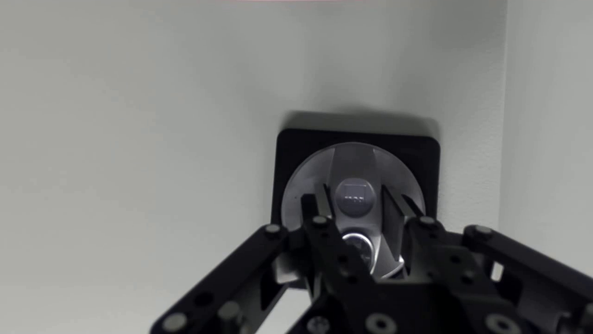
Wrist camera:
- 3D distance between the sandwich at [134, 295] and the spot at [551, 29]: sandwich not found
